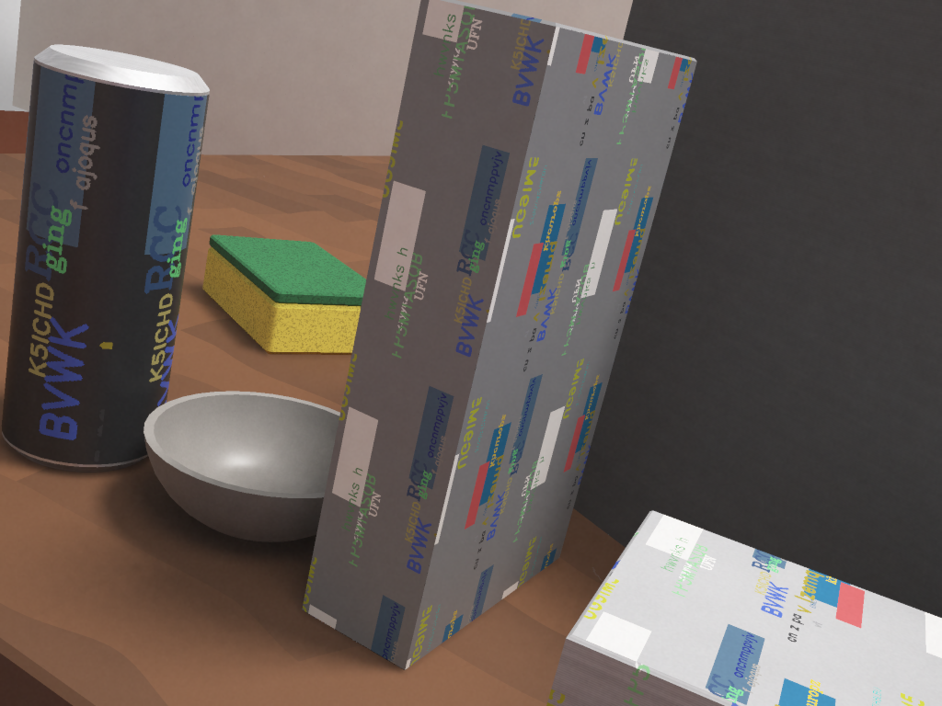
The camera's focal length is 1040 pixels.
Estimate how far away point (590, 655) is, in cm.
19.3
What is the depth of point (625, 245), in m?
0.32
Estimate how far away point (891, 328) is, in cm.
29.9
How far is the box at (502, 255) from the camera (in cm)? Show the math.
Actual size: about 17.2 cm
Edges: (399, 666), (560, 24)
Size in pixels = sqrt((560 - 399)^2 + (666 - 24)^2) = 662 px
Depth = focal length * actual size / size in pixels = 1040 * 17.2 / 662 = 27.0 cm
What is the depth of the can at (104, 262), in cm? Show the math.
Actual size: about 5.2 cm
Edges: (17, 250), (184, 273)
Size in pixels = sqrt((184 - 17)^2 + (273 - 250)^2) = 169 px
Depth = focal length * actual size / size in pixels = 1040 * 5.2 / 169 = 32.0 cm
